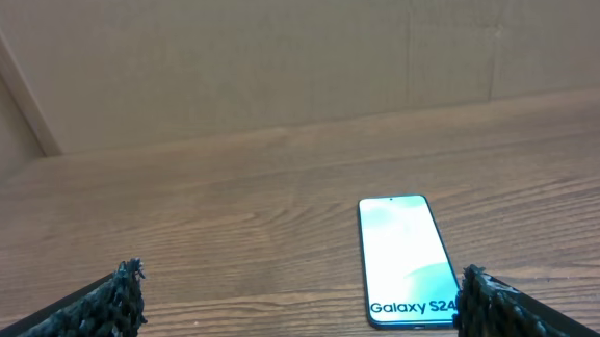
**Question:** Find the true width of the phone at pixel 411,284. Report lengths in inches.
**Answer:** 3.0

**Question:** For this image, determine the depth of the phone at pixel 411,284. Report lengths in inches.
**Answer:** 11.0

